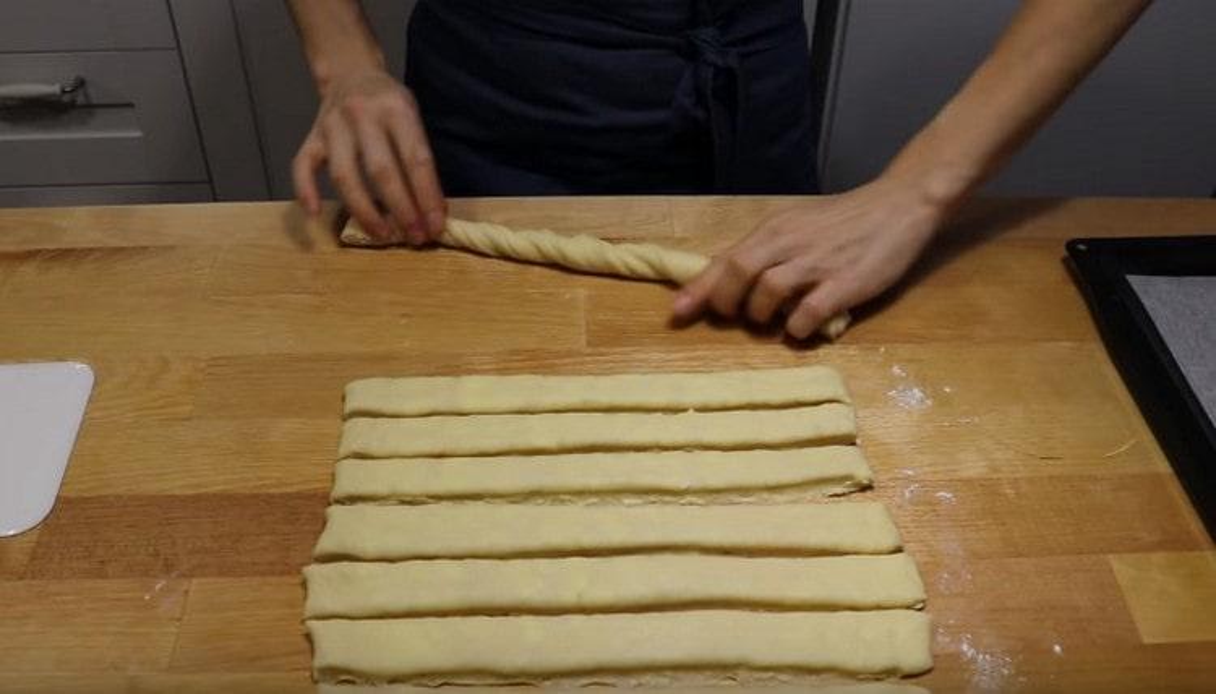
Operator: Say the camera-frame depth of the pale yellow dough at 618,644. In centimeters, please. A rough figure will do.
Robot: 77 cm.
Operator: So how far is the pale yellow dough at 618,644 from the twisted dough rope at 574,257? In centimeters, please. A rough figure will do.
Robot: 27 cm.
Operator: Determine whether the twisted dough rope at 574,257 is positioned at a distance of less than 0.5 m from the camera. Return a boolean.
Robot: False
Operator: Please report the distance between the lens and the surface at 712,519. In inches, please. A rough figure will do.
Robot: 32 in.
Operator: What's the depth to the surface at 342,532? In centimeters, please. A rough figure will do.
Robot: 81 cm.
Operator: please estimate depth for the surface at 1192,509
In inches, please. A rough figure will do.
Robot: 33 in.
